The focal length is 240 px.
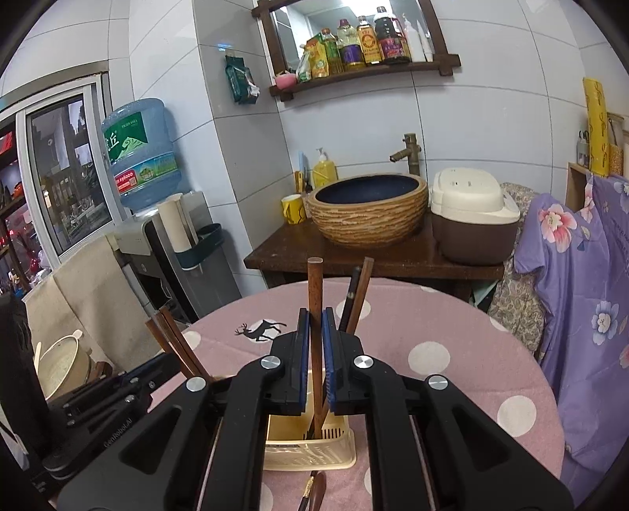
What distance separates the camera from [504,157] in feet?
2.21

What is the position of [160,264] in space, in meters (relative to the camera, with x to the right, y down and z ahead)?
(-0.501, 0.035, 0.666)

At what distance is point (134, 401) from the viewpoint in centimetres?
8.7

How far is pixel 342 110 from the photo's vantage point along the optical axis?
85.2 cm

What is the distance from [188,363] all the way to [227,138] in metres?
0.73

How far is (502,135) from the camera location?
0.63 metres

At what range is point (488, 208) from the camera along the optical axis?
40.0 centimetres

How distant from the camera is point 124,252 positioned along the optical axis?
2.425 ft

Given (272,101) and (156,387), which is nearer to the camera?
(156,387)

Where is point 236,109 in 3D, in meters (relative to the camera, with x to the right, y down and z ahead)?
(-0.280, -0.515, 0.721)

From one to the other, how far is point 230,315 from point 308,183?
662 mm

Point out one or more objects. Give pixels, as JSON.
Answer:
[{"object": "purple floral cloth", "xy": [581, 314]}]

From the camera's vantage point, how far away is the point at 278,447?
15.0 cm

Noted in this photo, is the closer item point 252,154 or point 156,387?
point 156,387

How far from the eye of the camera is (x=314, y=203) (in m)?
0.69

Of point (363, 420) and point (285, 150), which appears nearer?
point (363, 420)

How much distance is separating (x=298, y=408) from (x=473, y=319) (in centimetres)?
43.2

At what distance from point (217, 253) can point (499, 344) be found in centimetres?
93.4
